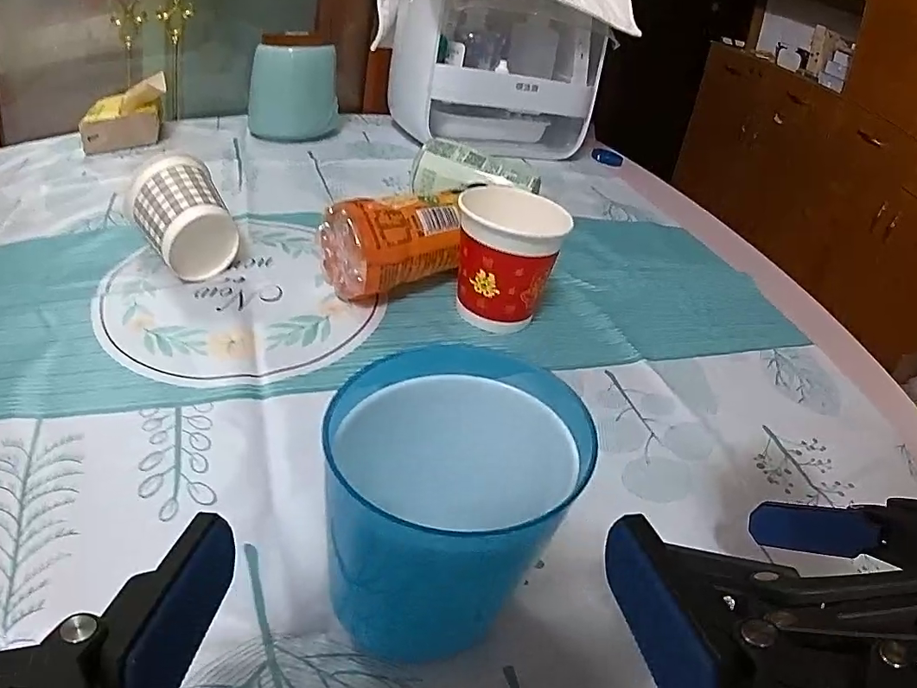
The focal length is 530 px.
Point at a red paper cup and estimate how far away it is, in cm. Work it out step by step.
Location: (510, 263)
Edge pixels: (459, 258), (555, 260)
Apparent size = sqrt((555 - 459)^2 + (260 - 258)^2) = 96 px
Real size: about 5.7 cm
Distance from the camera = focal length * real size / apparent size = 530 * 5.7 / 96 = 31.5 cm
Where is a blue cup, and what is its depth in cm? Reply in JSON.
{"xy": [457, 455], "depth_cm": 13.2}
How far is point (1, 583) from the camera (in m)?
0.159
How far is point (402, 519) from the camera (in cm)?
11.7
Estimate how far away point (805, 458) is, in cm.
28.1
